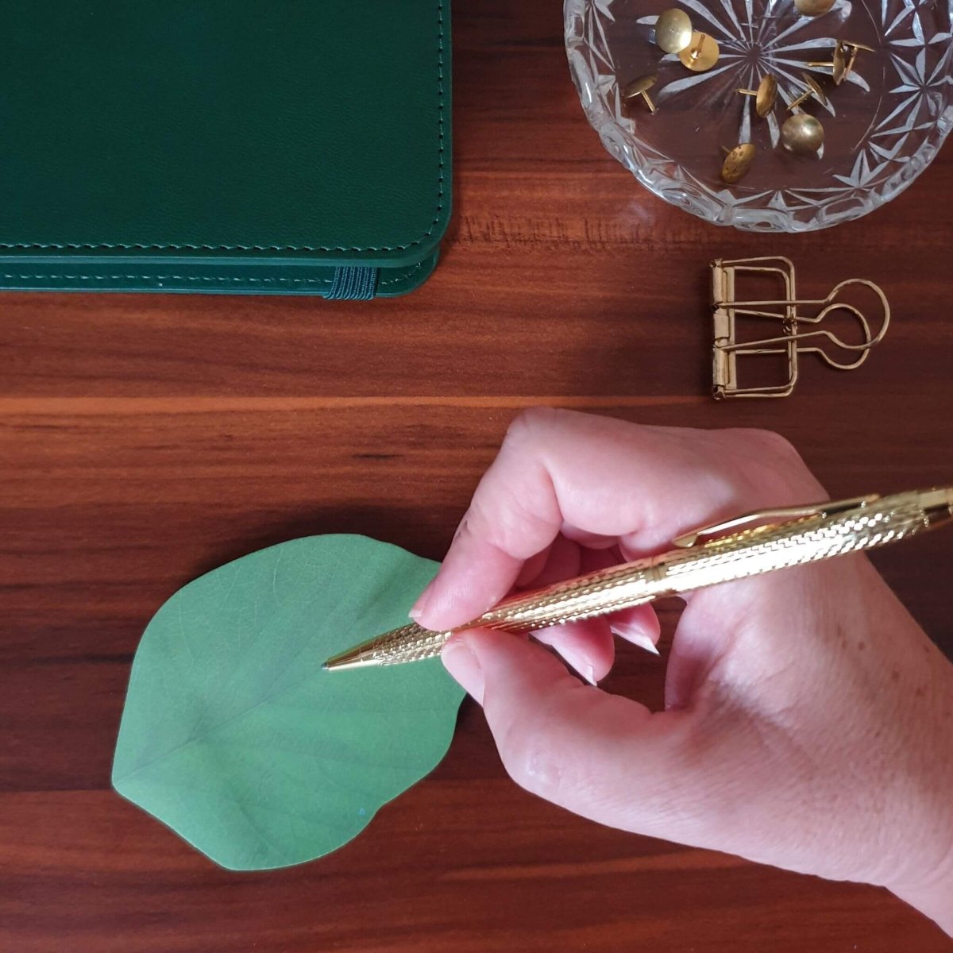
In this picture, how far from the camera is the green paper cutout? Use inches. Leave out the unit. 11.6
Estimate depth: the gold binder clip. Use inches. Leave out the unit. 12.5
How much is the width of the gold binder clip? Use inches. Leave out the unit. 1.3
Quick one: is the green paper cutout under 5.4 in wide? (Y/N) Y
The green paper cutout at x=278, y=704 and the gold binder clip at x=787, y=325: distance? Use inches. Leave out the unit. 6.1
